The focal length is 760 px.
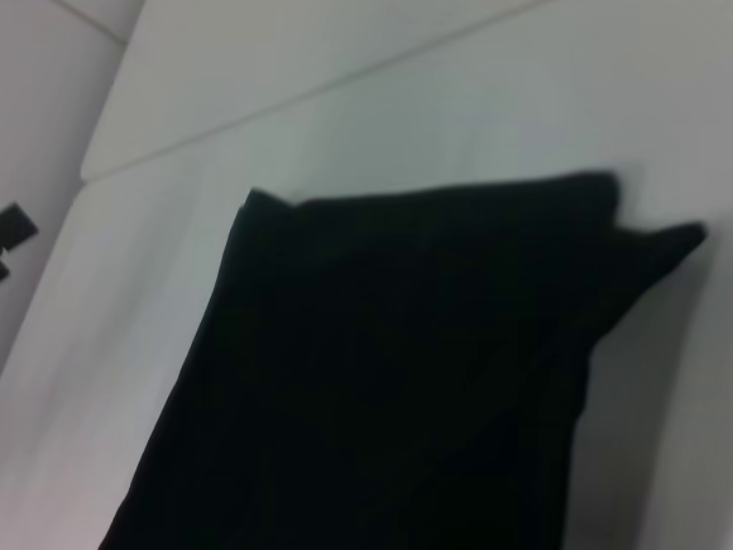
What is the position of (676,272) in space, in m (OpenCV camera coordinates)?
(0.105, -0.001, 0.261)

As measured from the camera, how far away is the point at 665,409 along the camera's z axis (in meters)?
0.245

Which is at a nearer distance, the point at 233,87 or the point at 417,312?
the point at 417,312

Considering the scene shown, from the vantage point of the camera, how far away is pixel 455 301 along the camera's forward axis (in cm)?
31.8

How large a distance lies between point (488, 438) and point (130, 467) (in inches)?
10.65

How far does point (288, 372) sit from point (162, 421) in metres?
0.110

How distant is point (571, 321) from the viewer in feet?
0.898

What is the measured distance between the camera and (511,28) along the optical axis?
375mm

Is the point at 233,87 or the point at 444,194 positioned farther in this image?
the point at 233,87

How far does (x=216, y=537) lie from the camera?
36.9 centimetres

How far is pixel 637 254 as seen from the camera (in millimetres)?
267

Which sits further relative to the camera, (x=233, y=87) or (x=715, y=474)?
(x=233, y=87)

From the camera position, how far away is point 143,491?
430 millimetres

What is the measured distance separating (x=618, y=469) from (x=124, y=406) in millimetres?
351

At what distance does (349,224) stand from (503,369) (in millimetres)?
144

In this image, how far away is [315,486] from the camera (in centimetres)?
33.4

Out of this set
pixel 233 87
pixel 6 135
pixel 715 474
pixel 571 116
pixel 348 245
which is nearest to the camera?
pixel 715 474

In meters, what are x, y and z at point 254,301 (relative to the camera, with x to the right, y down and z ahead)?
(-0.062, 0.015, 0.425)

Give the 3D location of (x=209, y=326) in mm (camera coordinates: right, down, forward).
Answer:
(-92, 30, 448)

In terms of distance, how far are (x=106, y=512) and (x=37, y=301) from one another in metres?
0.308

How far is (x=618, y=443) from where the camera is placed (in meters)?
0.251

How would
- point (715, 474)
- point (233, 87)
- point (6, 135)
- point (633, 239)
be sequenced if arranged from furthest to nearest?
point (6, 135) → point (233, 87) → point (633, 239) → point (715, 474)

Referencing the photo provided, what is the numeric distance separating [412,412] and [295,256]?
0.448 ft
